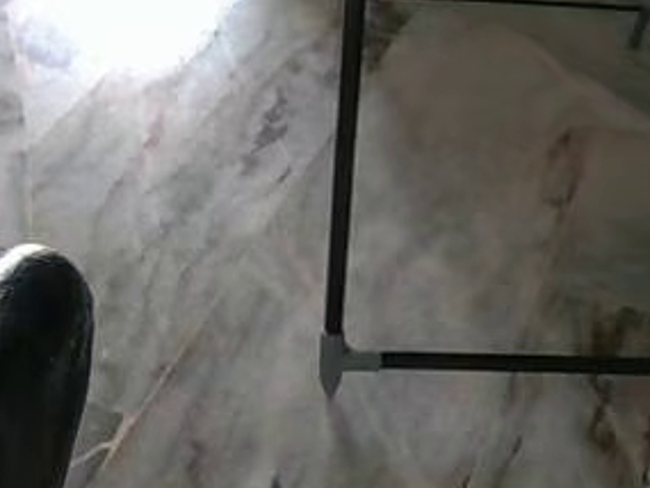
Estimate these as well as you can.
**Question:** Is the camera closer to the spot at [379, 238] than to the spot at [350, 482]? (yes/no)
**Answer:** No.

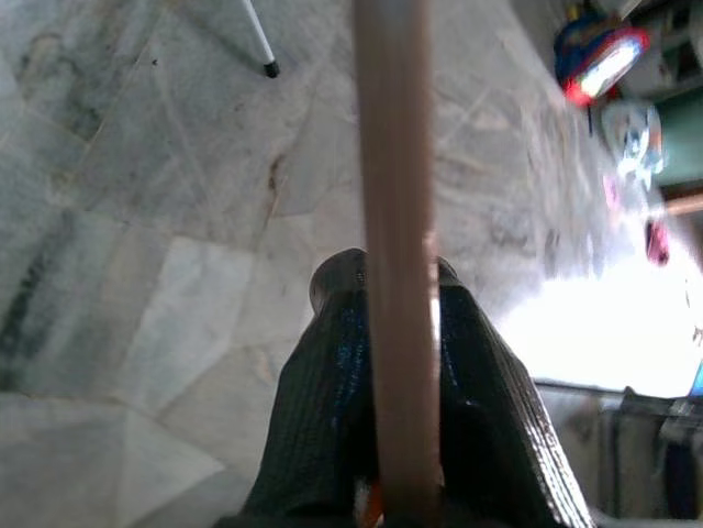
**Question:** Is the camera closer to the spot at [247, 268] than to the spot at [455, 162]? (yes/no)
**Answer:** Yes.

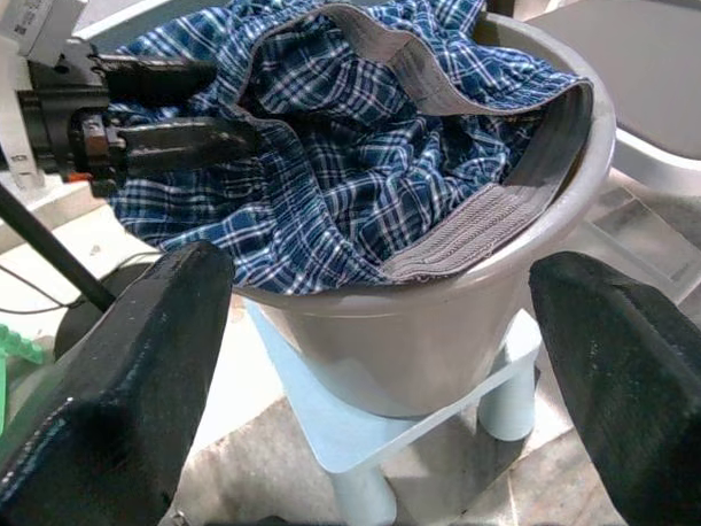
**Question:** Is the camera closer to the spot at [306, 57] than to the spot at [527, 244]? (yes/no)
**Answer:** No.

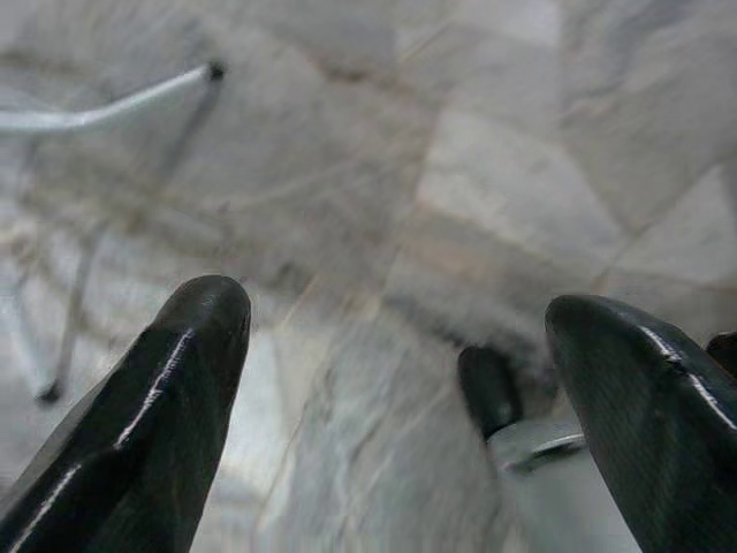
**Question:** Is the camera closer to the spot at [105, 166] than to the spot at [363, 297]? (yes/no)
**Answer:** No.

